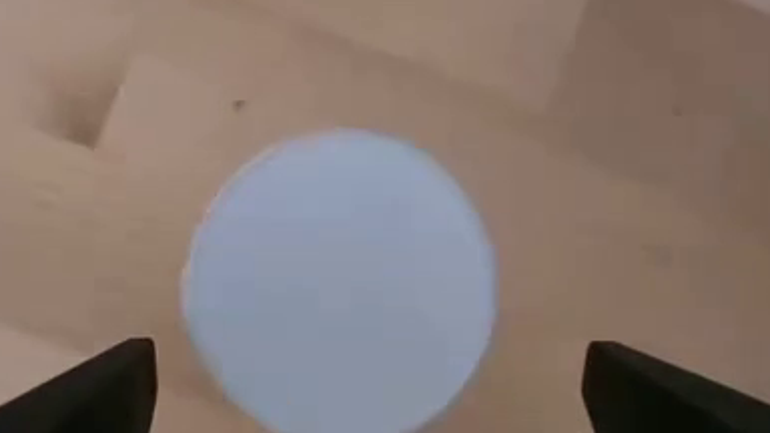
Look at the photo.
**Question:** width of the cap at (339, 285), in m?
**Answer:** I'd say 0.044 m.

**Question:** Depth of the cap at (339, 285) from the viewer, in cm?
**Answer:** Its depth is about 9.0 cm.

